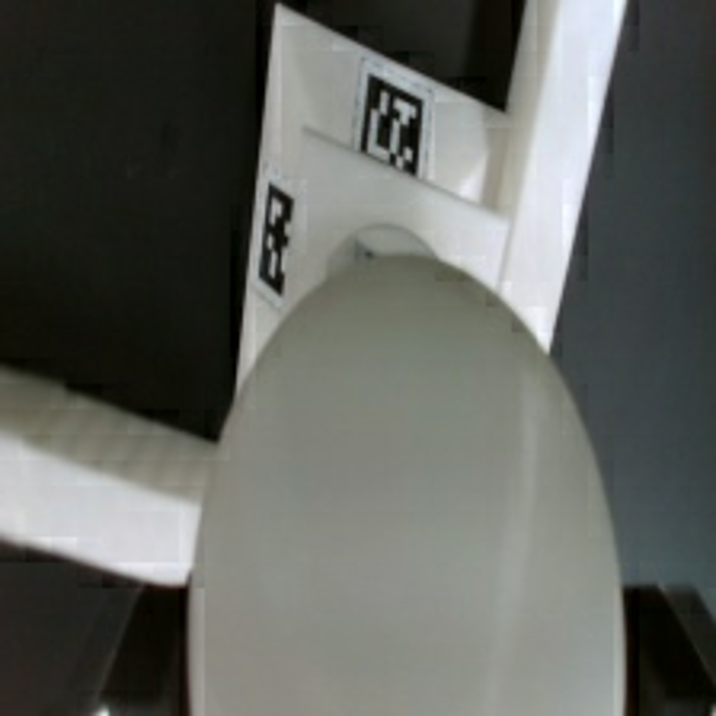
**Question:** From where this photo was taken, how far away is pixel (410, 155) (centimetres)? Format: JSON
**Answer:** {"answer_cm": 17.7}

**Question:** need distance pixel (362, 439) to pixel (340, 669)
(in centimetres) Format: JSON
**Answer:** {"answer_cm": 1.6}

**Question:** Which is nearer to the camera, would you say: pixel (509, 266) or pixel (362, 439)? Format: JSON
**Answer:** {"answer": "pixel (362, 439)"}

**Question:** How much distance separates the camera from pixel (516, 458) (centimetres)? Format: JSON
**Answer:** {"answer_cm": 6.8}

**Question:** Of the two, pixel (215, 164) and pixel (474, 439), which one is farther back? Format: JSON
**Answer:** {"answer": "pixel (215, 164)"}

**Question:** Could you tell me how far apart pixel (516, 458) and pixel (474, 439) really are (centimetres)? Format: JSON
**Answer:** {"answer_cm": 0.6}

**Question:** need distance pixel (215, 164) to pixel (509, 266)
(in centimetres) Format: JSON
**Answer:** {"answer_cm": 10.7}

